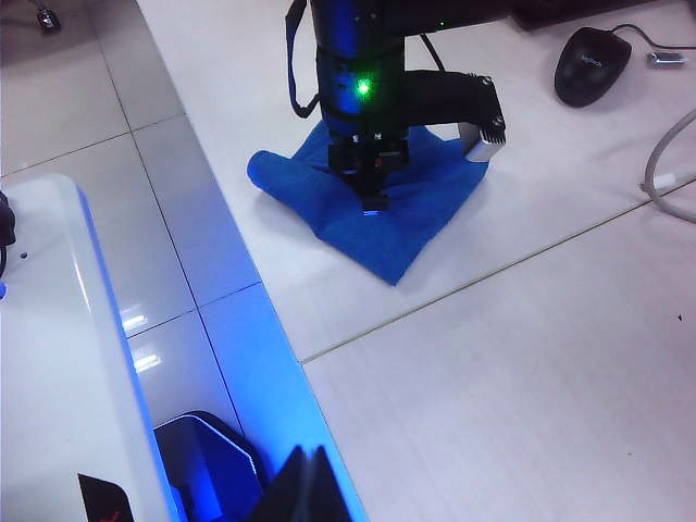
- Estimate, in the real 3D scene, the distance from the mouse located at x=593, y=64 to the rag located at x=408, y=233.
a. 0.258 m b. 0.466 m c. 0.143 m d. 0.079 m
- a.
- How wide should I open the fingers to get around the mouse?
a. 0.064 m b. 0.042 m
- a.
- Tell me the actual length of the mouse.
a. 0.053 m b. 0.093 m
- b.
- Which one is more distant from the lens: the mouse or the table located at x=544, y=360?
a. the mouse b. the table
- a.
